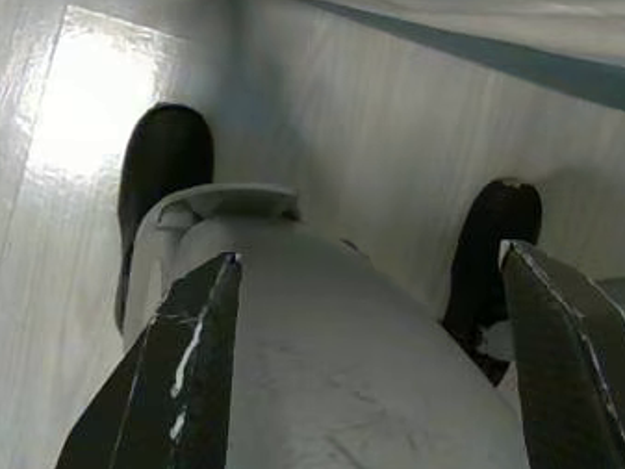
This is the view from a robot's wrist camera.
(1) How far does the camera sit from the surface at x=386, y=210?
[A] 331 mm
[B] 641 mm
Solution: B
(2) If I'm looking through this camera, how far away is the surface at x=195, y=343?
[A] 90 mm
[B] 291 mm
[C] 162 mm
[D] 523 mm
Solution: A
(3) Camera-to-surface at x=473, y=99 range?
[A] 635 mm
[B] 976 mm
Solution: A
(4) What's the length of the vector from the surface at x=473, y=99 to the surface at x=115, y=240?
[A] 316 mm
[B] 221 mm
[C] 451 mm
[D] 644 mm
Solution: A
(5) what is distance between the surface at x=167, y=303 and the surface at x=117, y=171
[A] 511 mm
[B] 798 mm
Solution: A
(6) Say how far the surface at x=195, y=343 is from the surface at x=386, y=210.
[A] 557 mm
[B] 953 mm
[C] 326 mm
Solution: A
